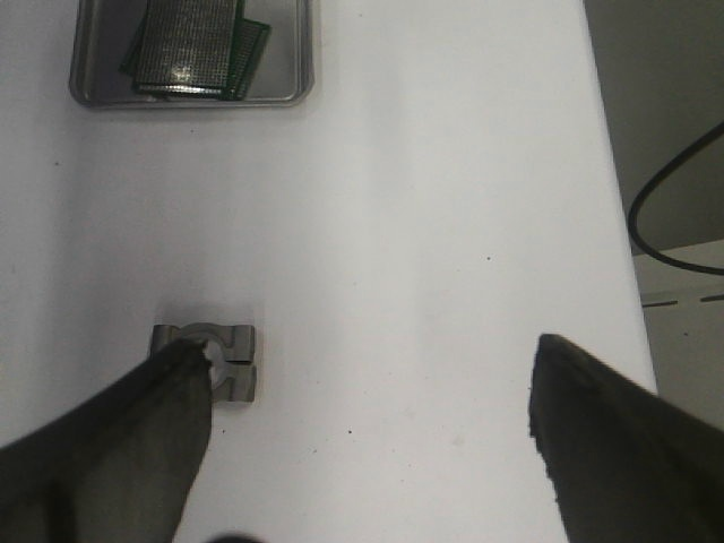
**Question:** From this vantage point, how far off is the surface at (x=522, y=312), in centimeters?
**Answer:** 30.6 cm.

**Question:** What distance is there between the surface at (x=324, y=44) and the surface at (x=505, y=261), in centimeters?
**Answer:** 17.7 cm.

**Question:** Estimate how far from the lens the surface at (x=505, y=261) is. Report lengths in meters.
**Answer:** 0.314 m.

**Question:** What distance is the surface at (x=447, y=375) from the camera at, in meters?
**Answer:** 0.297 m.

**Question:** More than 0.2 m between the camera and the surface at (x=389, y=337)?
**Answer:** Yes.

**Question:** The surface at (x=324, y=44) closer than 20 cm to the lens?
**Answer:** No.

